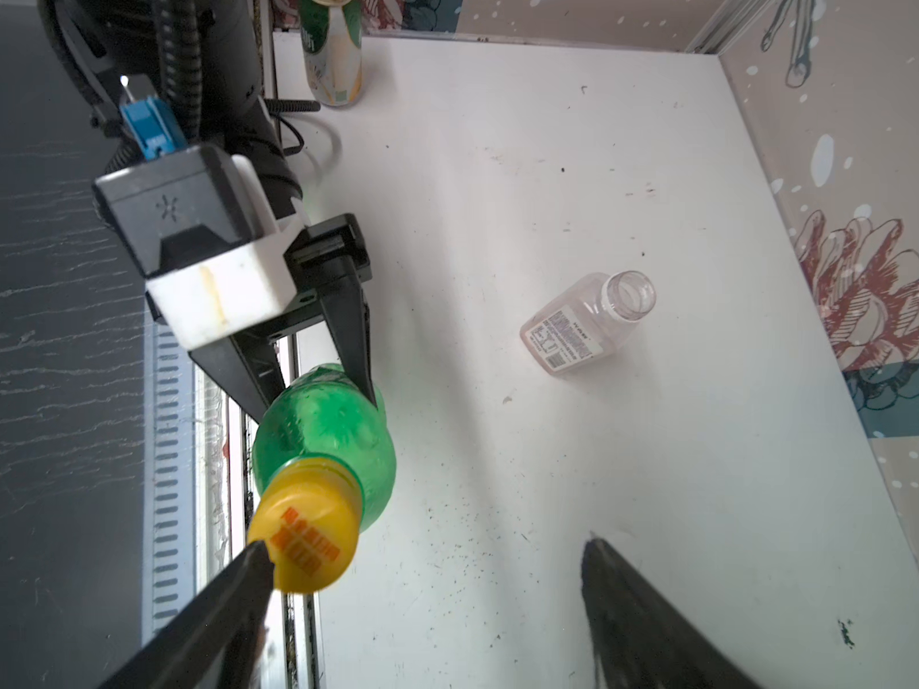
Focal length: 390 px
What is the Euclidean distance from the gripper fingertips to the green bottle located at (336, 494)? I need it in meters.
~0.03 meters
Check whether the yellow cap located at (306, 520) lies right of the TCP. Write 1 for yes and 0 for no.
0
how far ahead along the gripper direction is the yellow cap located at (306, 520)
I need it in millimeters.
~8 millimeters
